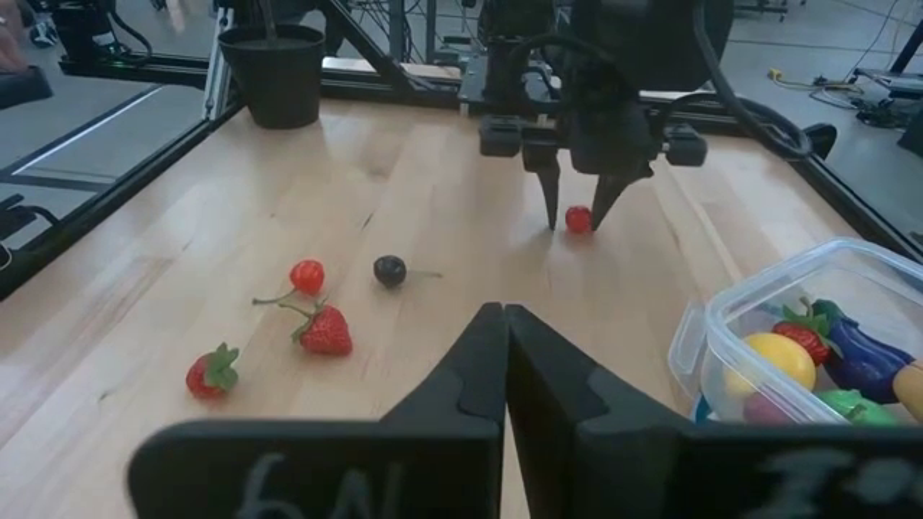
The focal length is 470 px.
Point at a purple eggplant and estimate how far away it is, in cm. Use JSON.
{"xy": [863, 366], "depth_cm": 28.0}
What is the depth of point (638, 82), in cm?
28.3
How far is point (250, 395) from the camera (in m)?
0.29
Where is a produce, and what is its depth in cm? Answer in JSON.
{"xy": [209, 376], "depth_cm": 27.3}
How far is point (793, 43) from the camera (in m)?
3.98
